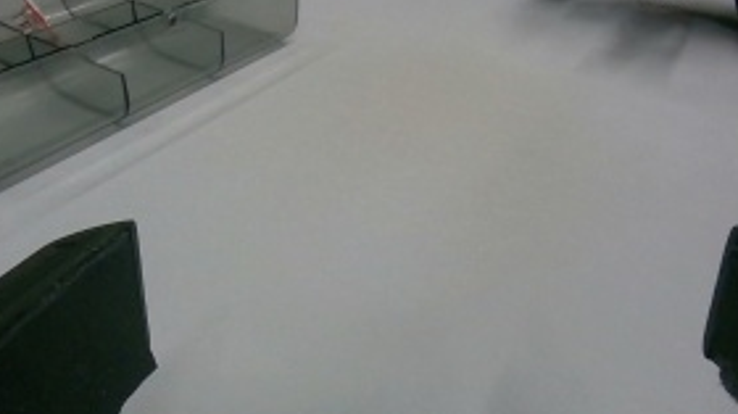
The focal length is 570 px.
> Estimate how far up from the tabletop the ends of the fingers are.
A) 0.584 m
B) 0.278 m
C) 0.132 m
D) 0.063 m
D) 0.063 m
